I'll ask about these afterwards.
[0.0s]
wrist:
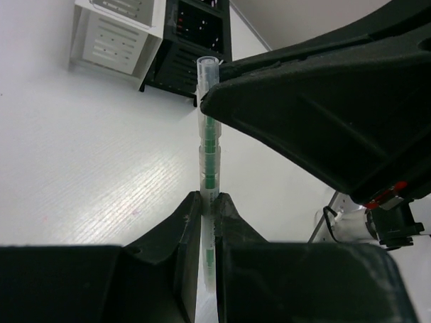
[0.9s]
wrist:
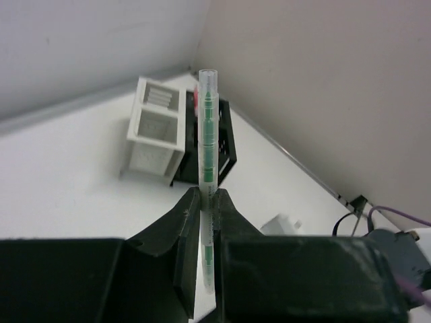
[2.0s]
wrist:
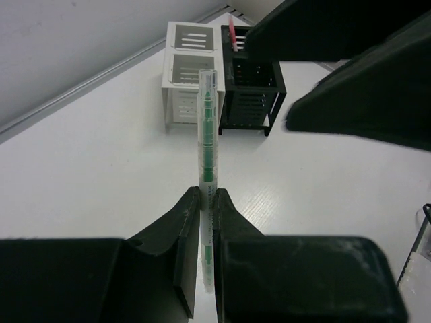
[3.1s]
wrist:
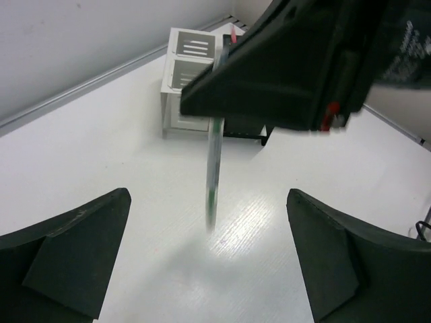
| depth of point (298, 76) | 14.8 cm |
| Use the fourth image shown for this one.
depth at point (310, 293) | 11.4 cm |
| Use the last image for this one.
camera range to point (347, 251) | 8.1 cm |
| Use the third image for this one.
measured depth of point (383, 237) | 47.0 cm |
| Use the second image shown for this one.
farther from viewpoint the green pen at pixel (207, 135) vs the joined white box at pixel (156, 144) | the joined white box |
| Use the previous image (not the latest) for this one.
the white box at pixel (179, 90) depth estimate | 44.9 cm |
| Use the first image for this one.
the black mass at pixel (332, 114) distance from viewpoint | 10.8 cm |
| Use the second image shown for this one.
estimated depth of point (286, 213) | 66.5 cm |
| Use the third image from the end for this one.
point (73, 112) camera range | 62.0 cm |
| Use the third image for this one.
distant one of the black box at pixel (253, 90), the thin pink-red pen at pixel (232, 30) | the thin pink-red pen |
